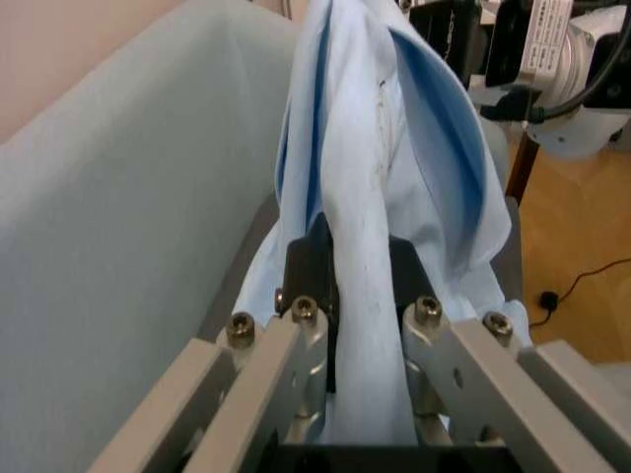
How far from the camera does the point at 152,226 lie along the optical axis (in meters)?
0.554

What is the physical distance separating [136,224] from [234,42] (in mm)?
378

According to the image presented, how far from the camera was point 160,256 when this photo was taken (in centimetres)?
57.5

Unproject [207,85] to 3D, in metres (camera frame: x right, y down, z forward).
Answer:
(-0.217, -0.237, 0.653)

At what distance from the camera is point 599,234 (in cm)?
108.9

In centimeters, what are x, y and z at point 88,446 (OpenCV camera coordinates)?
(-34.0, 23.6, 47.9)

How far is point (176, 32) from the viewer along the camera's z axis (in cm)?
59.7

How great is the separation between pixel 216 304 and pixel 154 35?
1.373 feet

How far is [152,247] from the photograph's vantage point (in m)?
0.558

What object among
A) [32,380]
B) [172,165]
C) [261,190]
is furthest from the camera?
[261,190]

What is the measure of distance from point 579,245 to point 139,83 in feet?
4.376

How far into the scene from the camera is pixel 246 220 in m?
0.822

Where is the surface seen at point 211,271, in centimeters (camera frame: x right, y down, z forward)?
(-22.7, 5.4, 71.5)

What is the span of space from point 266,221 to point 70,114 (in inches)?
17.78

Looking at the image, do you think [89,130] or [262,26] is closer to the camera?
[89,130]

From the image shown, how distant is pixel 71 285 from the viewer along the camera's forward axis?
1.443 feet

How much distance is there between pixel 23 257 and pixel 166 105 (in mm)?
280

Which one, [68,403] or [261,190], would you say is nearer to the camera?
[68,403]

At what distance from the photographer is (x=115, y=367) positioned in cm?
51.0

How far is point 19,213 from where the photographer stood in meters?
0.388

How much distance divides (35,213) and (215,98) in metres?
0.369

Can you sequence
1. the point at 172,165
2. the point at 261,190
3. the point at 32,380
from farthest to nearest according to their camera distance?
the point at 261,190 → the point at 172,165 → the point at 32,380

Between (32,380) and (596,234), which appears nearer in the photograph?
(32,380)
